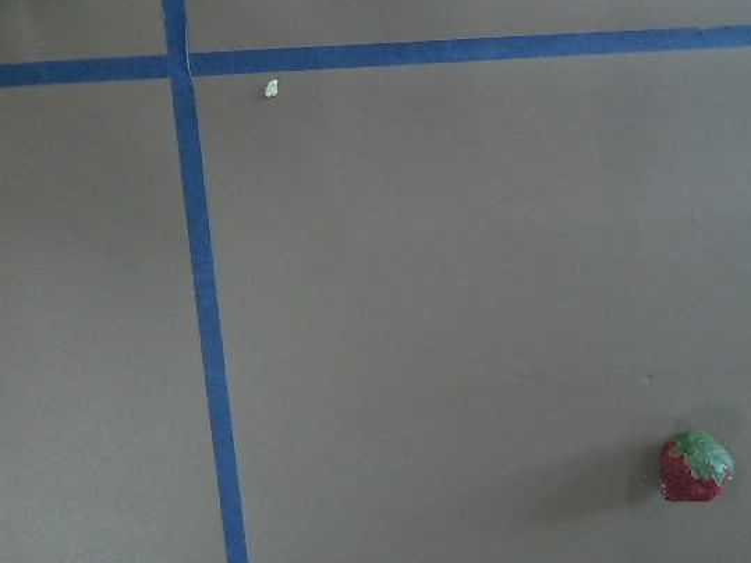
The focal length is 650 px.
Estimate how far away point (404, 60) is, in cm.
28.6
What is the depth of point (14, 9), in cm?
27.2
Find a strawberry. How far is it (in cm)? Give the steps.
Location: (693, 468)
Edge pixels: (659, 466), (733, 466)
Span in the image = 733 - 659 = 74 px
Actual span: about 3.3 cm
Distance = focal length * actual span / span in the image = 650 * 3.3 / 74 = 29.0 cm
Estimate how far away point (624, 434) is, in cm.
31.9
